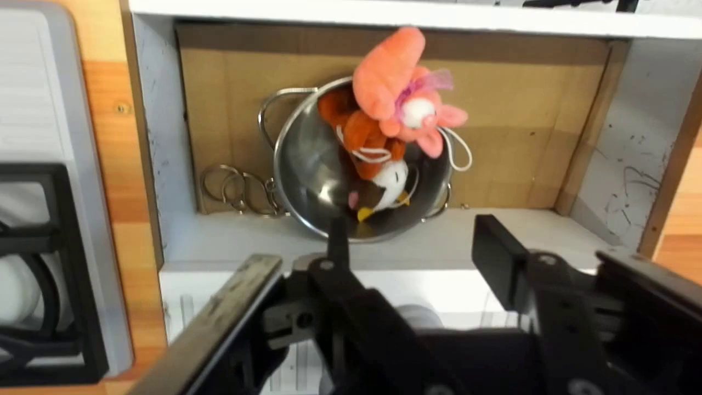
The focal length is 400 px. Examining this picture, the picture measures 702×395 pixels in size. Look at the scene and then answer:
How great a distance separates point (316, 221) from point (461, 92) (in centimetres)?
14.9

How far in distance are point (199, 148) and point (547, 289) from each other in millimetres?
267

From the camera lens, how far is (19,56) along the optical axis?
0.180 m

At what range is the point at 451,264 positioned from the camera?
0.887 ft

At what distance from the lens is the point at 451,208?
0.354 metres

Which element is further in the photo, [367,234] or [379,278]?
[367,234]

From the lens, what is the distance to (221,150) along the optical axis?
0.306 metres

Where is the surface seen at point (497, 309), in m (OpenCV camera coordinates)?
(0.100, 0.076, 0.273)

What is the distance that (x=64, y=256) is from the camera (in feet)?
0.678

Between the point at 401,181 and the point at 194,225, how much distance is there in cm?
15.9

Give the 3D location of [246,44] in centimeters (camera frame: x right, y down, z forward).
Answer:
(-7.2, -10.7, 27.8)

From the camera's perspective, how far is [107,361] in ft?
0.802

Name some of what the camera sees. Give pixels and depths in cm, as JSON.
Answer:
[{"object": "pink toy", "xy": [384, 88], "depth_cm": 23.8}, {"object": "white-and-dark toy", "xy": [392, 179], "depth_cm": 28.3}, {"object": "silver pot", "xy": [307, 164], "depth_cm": 28.8}, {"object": "orange-brown toy", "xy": [362, 131], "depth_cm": 26.5}]

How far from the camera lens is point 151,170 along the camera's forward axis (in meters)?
0.235

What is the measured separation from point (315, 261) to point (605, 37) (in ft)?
0.994

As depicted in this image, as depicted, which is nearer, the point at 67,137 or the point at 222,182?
the point at 67,137

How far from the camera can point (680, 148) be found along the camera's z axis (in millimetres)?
251
